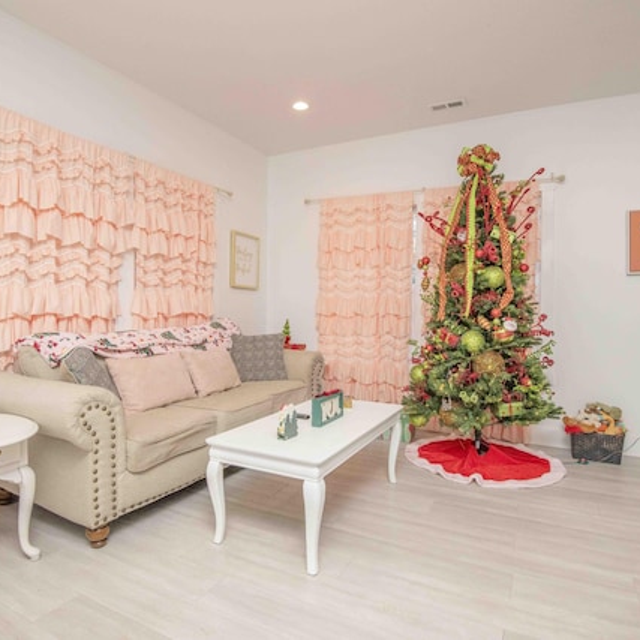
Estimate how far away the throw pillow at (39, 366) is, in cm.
241.2
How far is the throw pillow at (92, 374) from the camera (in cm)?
247.9
